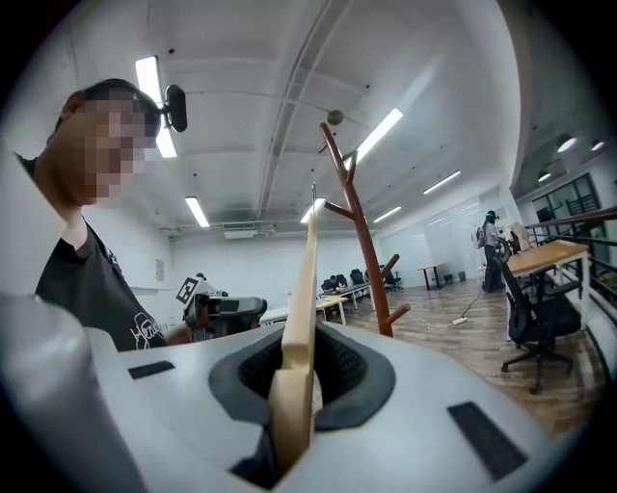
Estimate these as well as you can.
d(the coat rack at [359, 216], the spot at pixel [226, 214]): 14.0 feet
